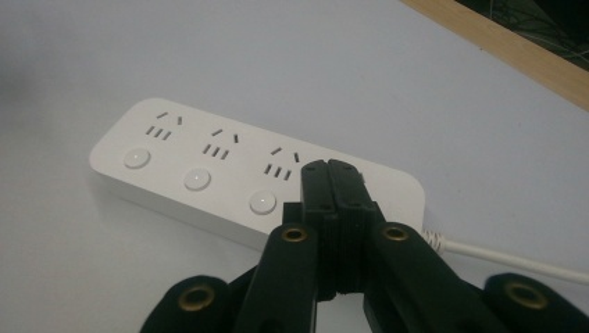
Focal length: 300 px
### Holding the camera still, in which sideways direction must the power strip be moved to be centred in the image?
Right.

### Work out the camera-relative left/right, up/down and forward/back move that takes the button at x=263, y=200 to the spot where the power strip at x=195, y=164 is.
Left by 4.3 cm; up by 2.0 cm; forward by 1.4 cm.

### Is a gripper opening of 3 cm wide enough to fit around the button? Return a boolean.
True

